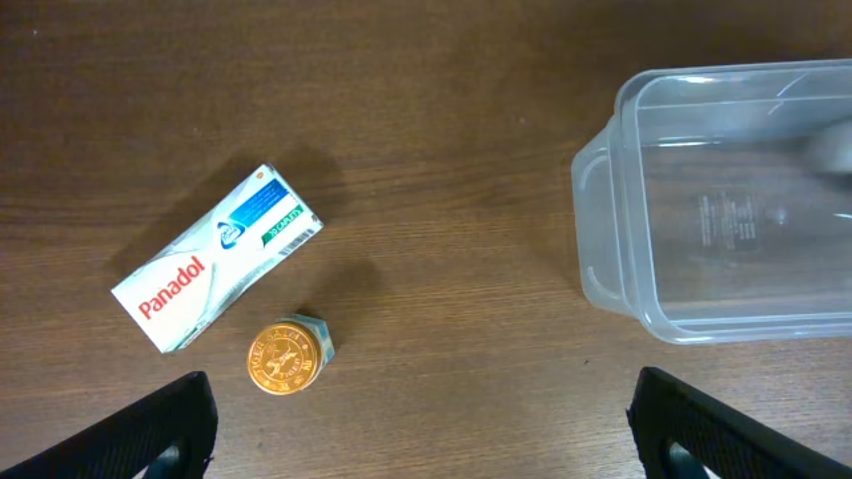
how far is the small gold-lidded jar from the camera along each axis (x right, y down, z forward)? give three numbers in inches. (-2.9, 2.4, 9.2)
